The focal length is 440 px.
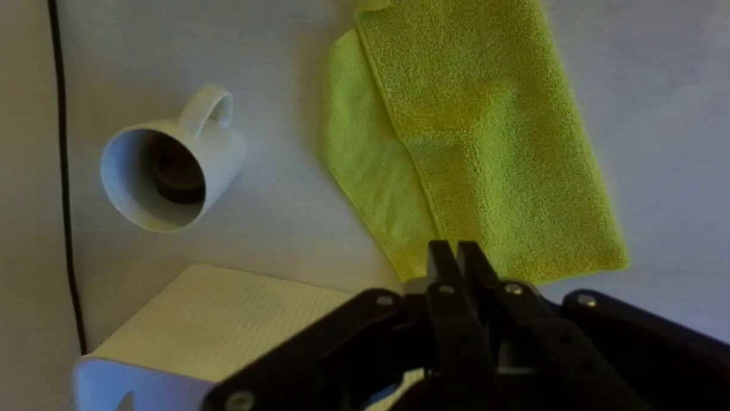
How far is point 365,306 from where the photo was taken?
0.117 meters

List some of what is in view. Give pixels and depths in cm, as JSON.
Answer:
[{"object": "white cup", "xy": [219, 161], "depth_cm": 33.9}]

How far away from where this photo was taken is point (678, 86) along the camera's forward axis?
352 mm

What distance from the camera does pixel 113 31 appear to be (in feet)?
1.300

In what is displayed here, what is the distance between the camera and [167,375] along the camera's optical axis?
1.037ft

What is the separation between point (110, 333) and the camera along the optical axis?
20.79 inches

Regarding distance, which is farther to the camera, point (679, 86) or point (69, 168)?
point (69, 168)

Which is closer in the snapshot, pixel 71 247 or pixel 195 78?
pixel 195 78

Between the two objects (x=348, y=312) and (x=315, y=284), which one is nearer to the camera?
(x=348, y=312)

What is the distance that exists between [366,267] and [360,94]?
17.3cm

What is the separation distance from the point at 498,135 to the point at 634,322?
292 mm

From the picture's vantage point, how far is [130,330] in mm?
346

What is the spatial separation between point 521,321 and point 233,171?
1.046 feet

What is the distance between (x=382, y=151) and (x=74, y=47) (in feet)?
0.967

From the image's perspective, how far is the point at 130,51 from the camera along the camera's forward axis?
401 millimetres

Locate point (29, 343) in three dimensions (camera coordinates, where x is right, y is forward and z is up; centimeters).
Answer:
(-41.3, 55.2, -17.0)

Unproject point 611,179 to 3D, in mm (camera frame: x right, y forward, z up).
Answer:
(218, 386, 23)

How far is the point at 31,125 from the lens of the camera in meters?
0.441
